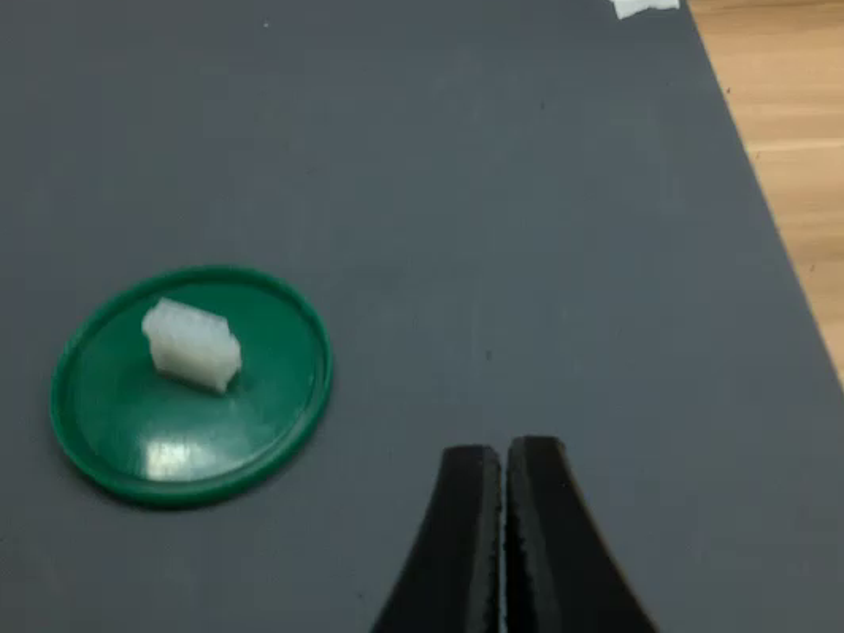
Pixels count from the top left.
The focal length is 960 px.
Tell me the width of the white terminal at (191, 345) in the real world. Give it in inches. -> 0.9 inches
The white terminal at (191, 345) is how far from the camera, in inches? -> 11.6 inches
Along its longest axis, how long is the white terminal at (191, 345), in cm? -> 3.2 centimetres
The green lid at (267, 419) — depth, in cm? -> 29.5 centimetres
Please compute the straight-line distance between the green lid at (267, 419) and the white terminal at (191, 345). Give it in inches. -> 1.3 inches
